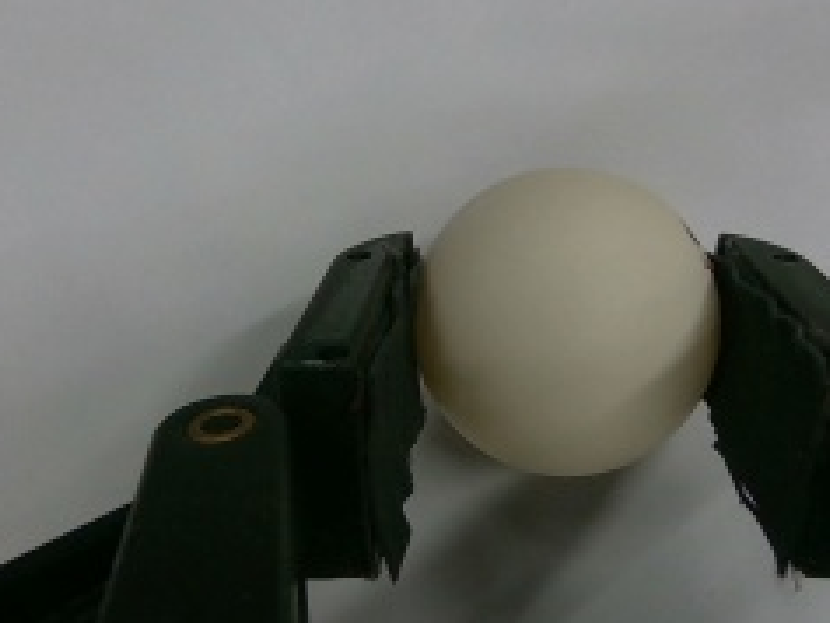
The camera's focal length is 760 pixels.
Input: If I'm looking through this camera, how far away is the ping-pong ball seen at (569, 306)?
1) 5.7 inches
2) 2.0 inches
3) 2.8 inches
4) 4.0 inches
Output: 3
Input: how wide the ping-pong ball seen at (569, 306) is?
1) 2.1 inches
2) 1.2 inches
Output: 2
